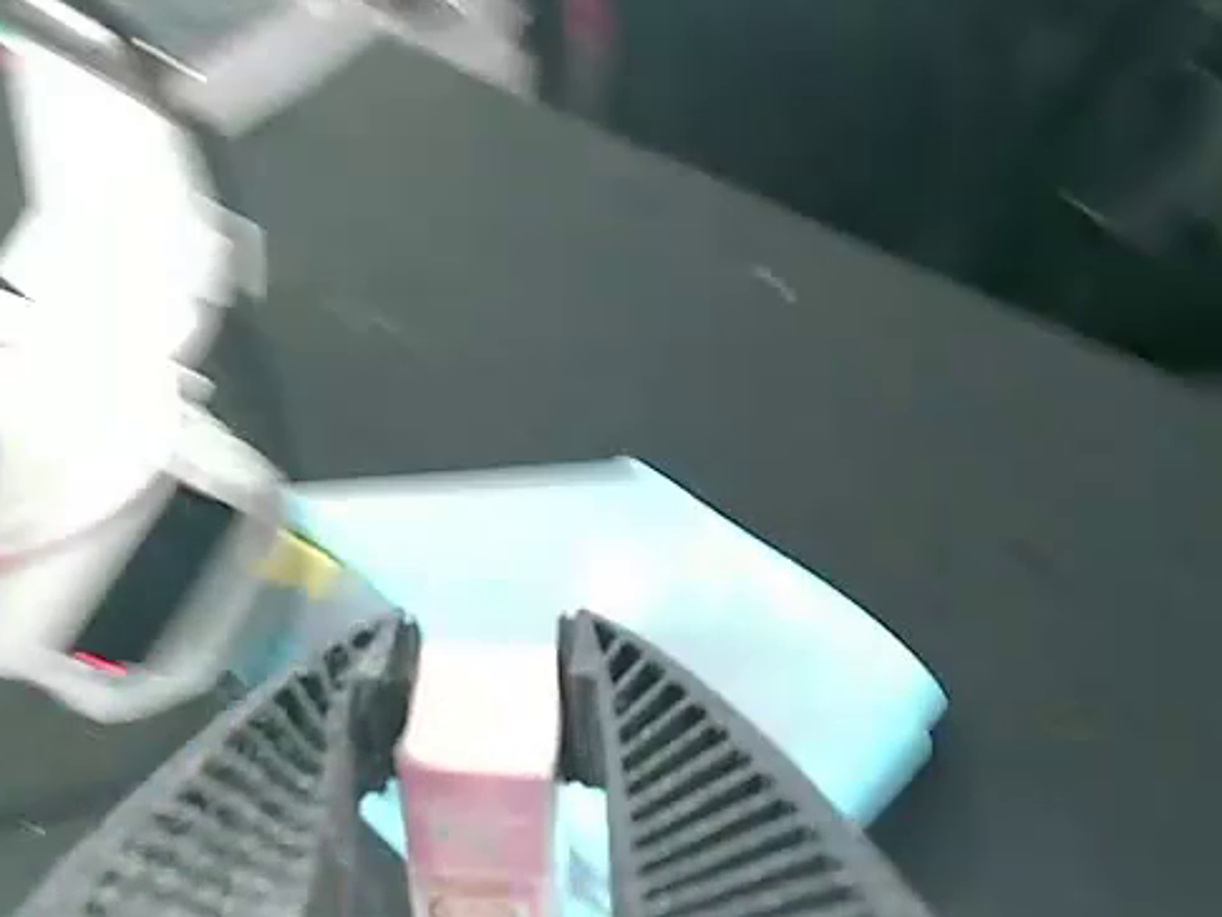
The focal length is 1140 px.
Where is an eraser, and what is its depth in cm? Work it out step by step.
Location: (479, 840)
Opposite edges: (406, 850), (558, 850)
Apparent size = 558 − 406 = 152 px
True size ≈ 1.7 cm
Distance = focal length × true size / apparent size = 1140 × 1.7 / 152 = 12.8 cm
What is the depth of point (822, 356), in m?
0.46
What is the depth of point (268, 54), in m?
0.62
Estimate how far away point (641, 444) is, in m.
0.43
